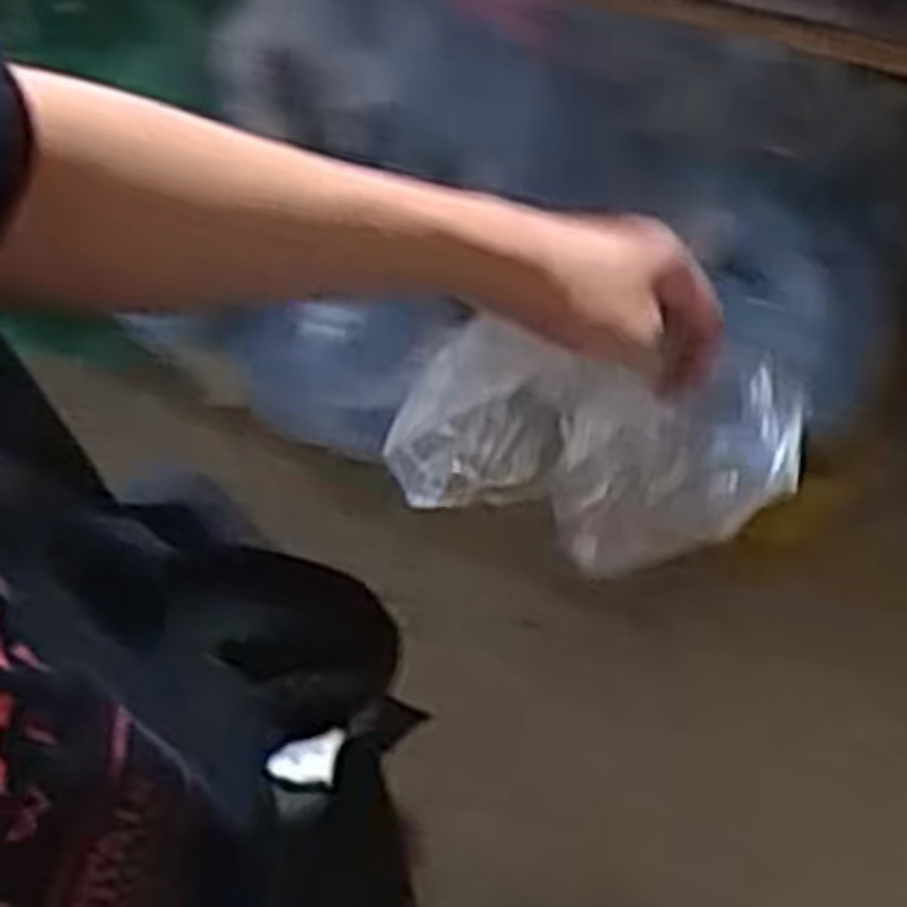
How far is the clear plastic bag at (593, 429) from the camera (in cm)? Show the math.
Edges: (389, 429), (797, 487)
Real size: about 20.3 cm
Size in pixels = sqrt((797 - 389)^2 + (487 - 429)^2) = 412 px
Focal length: about 1520 px
Depth = focal length * real size / size in pixels = 1520 * 20.3 / 412 = 74.9 cm
